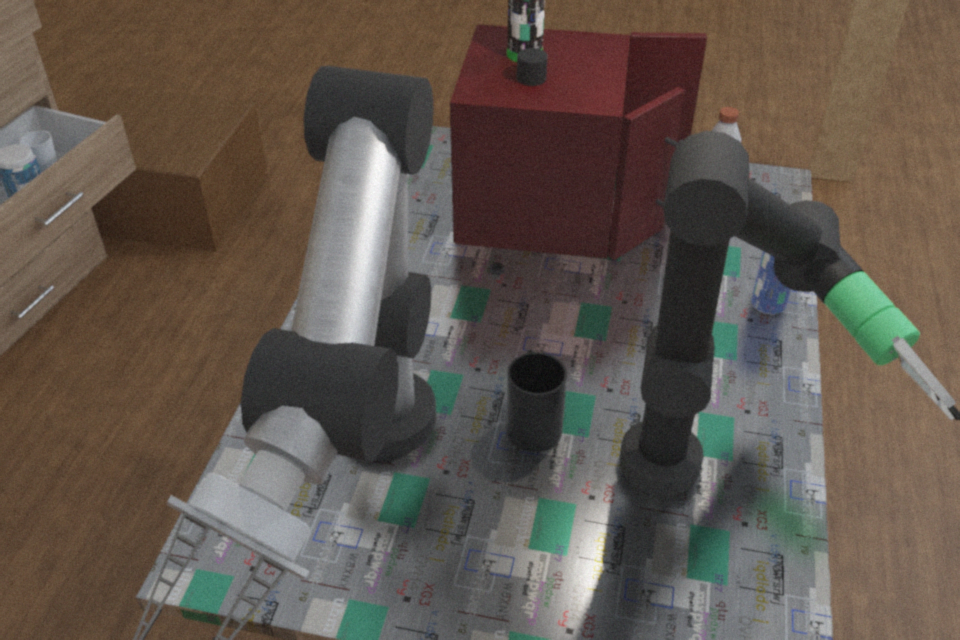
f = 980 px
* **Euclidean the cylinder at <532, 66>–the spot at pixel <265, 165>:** 1.55 m
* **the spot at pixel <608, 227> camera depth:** 1.52 m
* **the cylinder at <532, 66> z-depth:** 1.43 m
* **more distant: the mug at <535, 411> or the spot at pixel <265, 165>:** the spot at pixel <265, 165>
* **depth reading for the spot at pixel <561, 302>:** 1.49 m
